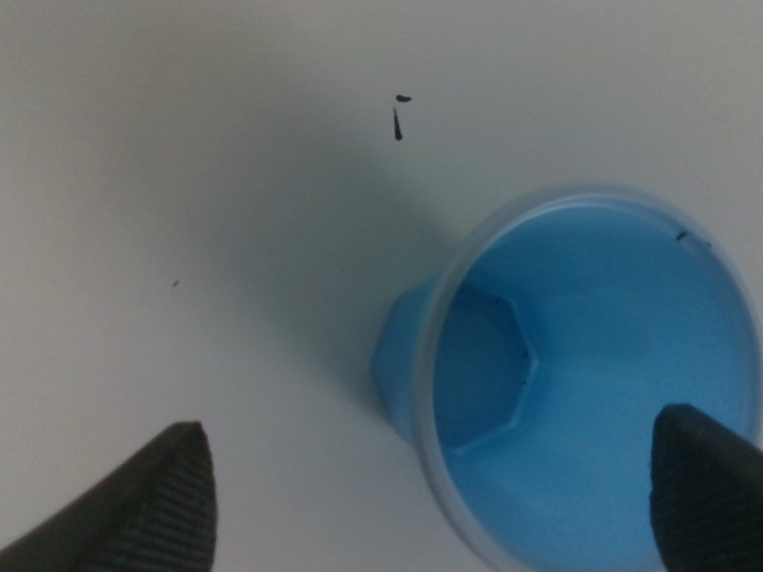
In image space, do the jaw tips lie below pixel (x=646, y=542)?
No.
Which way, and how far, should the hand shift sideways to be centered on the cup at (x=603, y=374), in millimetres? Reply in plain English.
The lateral shift required before the jaws line up with the cup at (x=603, y=374) is 43 mm right.
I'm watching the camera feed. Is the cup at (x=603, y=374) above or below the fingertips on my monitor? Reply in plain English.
The cup at (x=603, y=374) appears above the fingertips in the photo.
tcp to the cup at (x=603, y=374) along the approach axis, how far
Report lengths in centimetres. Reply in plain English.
Along the gripper's pointing direction, the cup at (x=603, y=374) lies ahead of the fingertips by 5.9 cm.
